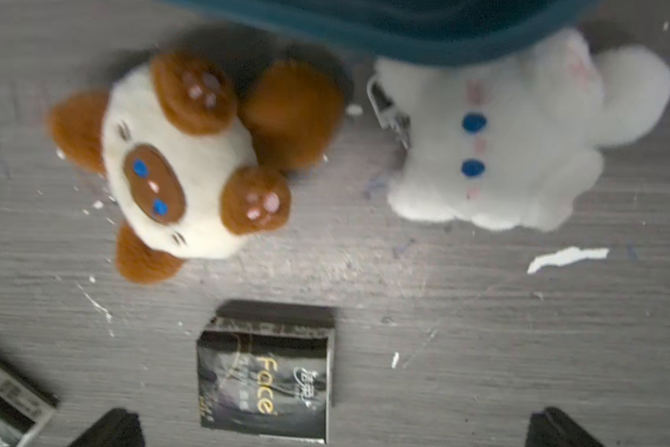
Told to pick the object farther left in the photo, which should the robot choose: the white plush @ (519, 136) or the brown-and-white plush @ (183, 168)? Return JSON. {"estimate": "the brown-and-white plush"}
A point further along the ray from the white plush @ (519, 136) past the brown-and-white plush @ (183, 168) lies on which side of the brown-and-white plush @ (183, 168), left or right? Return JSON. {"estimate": "left"}
